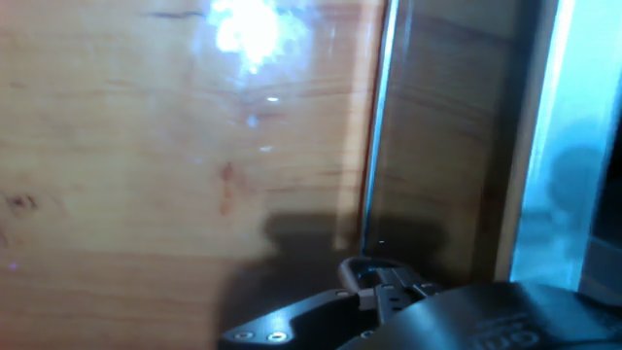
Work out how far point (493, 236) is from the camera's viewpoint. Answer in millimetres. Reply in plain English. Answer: I'd say 449 millimeters.
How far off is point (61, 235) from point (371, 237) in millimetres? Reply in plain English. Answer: Roughly 287 millimeters in a straight line.
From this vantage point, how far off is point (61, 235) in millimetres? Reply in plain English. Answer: 400 millimeters or so.
